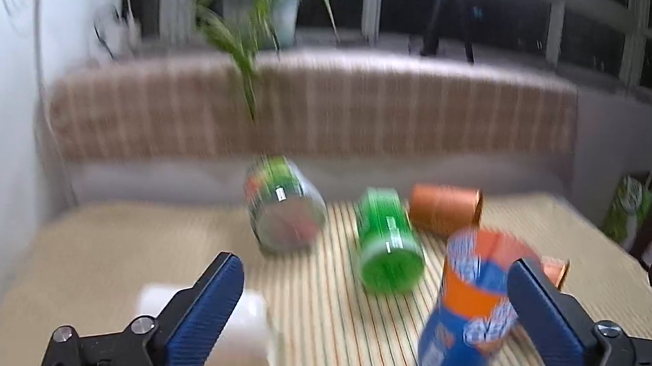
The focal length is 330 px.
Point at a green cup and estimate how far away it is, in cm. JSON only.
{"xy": [389, 250], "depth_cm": 28.8}
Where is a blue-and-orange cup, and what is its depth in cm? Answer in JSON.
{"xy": [471, 307], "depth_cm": 17.5}
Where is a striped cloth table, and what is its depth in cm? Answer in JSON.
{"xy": [318, 360], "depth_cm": 23.2}
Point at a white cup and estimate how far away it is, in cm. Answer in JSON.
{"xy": [244, 335], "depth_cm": 18.1}
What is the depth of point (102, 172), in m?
0.39
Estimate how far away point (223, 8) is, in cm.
45.6
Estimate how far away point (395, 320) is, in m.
0.28
